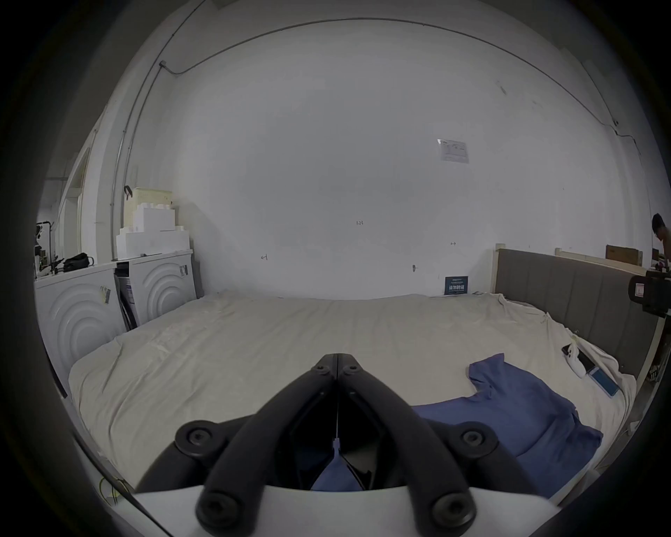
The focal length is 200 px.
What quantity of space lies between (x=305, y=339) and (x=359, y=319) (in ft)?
0.916

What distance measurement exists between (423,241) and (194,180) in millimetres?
1810

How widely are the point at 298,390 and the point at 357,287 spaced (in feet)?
3.852

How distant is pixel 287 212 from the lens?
1217 millimetres

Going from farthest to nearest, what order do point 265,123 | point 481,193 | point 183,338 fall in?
point 265,123
point 481,193
point 183,338

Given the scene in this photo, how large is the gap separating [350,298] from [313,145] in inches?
40.26

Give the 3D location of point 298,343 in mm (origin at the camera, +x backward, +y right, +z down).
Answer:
(-654, -133, 260)

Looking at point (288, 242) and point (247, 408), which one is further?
point (288, 242)

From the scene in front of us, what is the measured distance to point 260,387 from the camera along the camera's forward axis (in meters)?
0.426

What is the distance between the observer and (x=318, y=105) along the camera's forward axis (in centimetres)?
106.3

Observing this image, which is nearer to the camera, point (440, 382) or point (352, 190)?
point (440, 382)

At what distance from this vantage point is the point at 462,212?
3.541 ft

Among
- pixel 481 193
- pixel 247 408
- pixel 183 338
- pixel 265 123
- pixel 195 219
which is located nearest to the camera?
pixel 247 408

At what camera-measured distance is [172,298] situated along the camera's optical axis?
101.9 cm

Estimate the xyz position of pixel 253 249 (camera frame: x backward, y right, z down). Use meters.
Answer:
(-1.286, -0.569, -0.135)

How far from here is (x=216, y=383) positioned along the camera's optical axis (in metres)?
0.412

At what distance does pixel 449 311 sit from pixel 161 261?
1686mm

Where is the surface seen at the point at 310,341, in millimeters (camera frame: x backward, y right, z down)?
(-667, -90, 256)

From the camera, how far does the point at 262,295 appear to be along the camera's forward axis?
1.278m

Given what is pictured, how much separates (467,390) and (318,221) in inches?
44.02

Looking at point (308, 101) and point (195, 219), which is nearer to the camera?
point (308, 101)

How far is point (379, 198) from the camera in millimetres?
1136

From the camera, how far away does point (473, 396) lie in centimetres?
33.2
